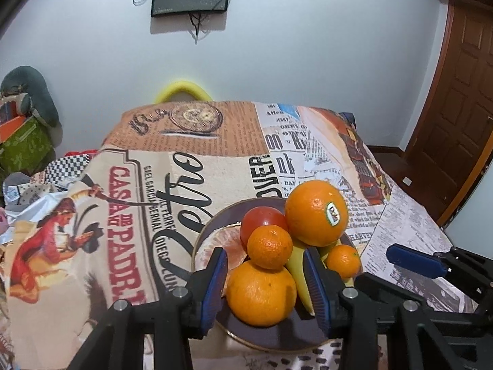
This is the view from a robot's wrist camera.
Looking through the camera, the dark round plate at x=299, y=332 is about 17.1 cm away.
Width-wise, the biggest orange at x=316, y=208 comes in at 5.9 cm.
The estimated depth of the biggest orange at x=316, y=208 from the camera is 17.8 cm.
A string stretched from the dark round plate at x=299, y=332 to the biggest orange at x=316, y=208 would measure 12.1 cm.
